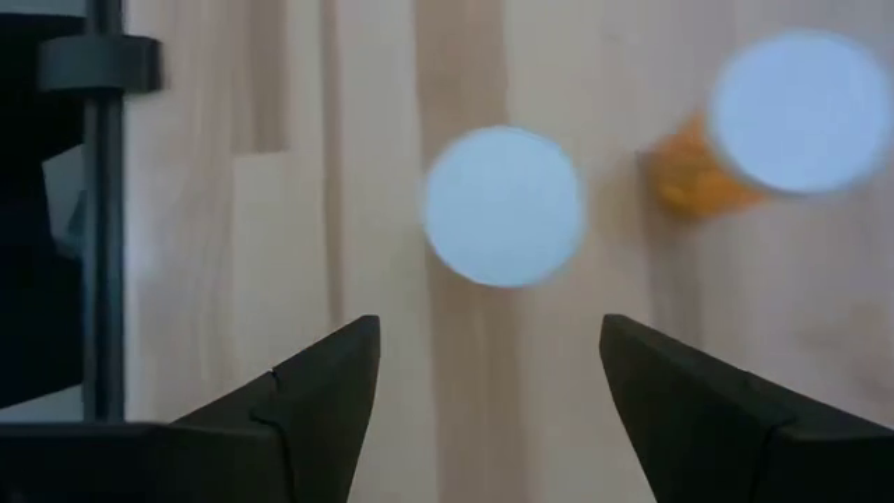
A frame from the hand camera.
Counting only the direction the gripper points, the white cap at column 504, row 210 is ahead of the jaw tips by 3 centimetres.
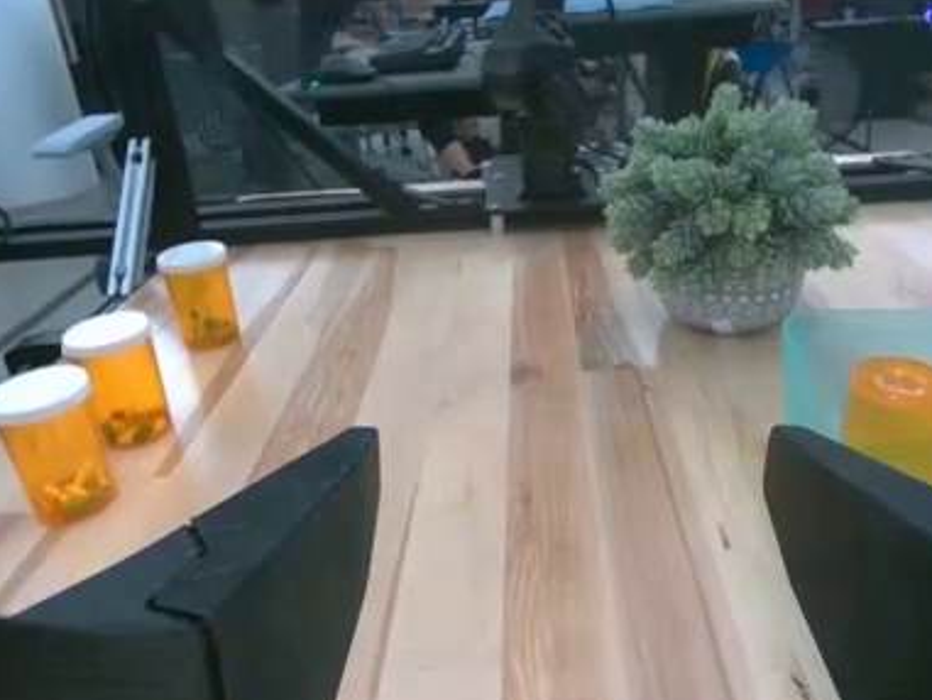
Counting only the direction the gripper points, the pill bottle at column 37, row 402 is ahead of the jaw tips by 22 centimetres.
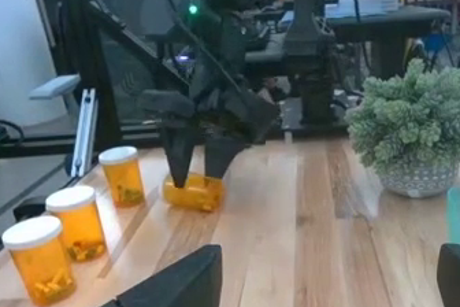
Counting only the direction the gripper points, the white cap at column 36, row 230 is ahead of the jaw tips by 23 centimetres.
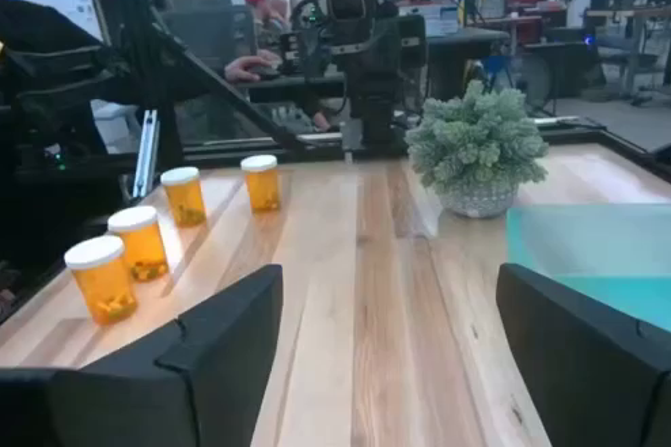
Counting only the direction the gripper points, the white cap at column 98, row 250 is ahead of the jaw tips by 23 centimetres.
